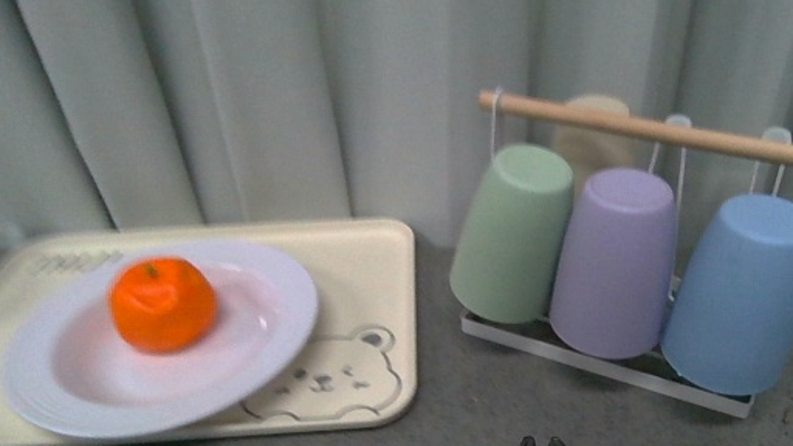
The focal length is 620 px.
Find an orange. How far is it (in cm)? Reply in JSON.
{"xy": [161, 299], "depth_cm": 44.3}
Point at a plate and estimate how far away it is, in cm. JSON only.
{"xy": [76, 380], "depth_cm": 45.2}
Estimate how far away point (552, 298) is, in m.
0.428
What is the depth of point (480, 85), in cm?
51.8
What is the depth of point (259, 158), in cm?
55.2
